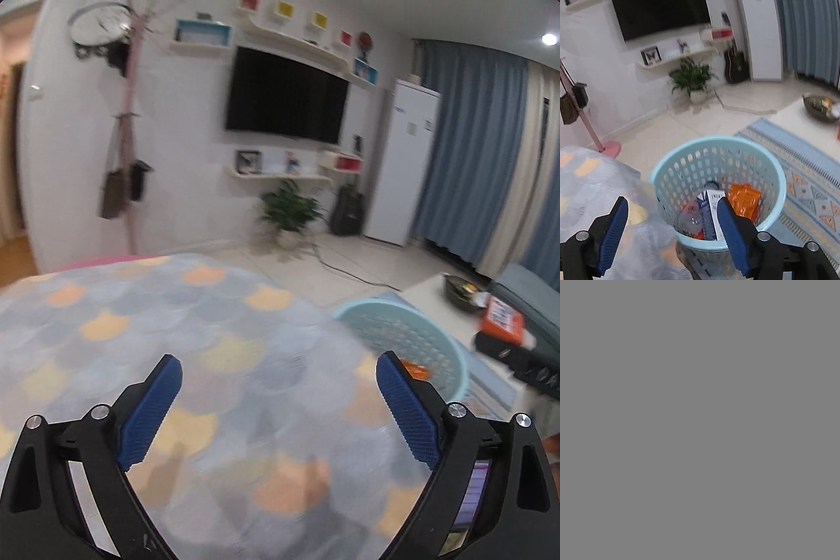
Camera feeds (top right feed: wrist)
(1) Is the camera more than 1 m away from the surface at column 720, row 132? Yes or no?
Solution: Yes.
(2) Which object has the greater depth, the black guitar @ column 737, row 62 or the dark bowl @ column 820, row 107?
Solution: The black guitar.
(3) Can you tell me whether the floating shelf @ column 675, row 58 or the surface at column 738, row 35 is closer to the camera?
Solution: The floating shelf @ column 675, row 58.
(4) For the white refrigerator @ column 759, row 24 and the surface at column 608, row 220, how much farther from the camera is the first? No need to be exact.
Solution: Roughly 1.9 m.
(5) Depth reading at the surface at column 652, row 167? No need to be exact.
Solution: Roughly 1.4 m.
(6) If you measured from the camera, would the surface at column 814, row 130 or the surface at column 691, row 46 be closer?
Solution: The surface at column 814, row 130.
(7) Can you tell how far the surface at column 697, row 28 is from the camera? No need to be exact.
Solution: Roughly 1.9 m.
